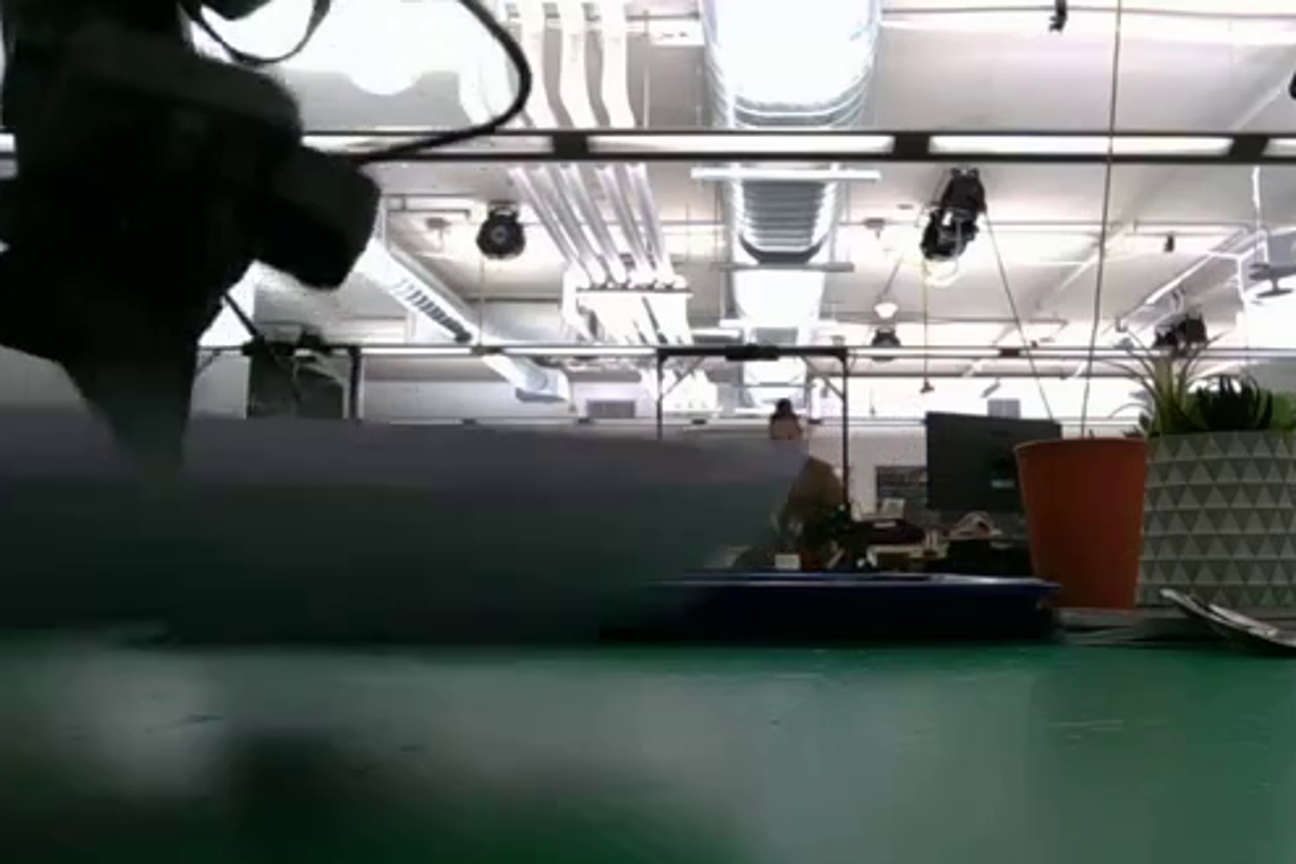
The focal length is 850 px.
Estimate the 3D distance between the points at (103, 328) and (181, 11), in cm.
13.2
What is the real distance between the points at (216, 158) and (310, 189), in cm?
3.2
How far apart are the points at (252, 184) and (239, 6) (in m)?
0.06
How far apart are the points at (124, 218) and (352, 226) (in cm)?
7.9
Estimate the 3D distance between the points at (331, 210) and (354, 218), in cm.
0.9
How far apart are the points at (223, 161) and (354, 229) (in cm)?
4.7
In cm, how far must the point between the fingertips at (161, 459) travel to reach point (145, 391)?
2.3
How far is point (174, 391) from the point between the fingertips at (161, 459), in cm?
2.3
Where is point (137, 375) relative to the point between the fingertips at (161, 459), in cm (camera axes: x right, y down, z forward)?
-0.2, -2.7, -0.7
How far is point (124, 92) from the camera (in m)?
0.22
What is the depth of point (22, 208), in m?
0.29
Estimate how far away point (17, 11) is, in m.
0.27
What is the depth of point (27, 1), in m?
0.28
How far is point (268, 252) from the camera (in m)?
0.35
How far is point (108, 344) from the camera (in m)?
0.27
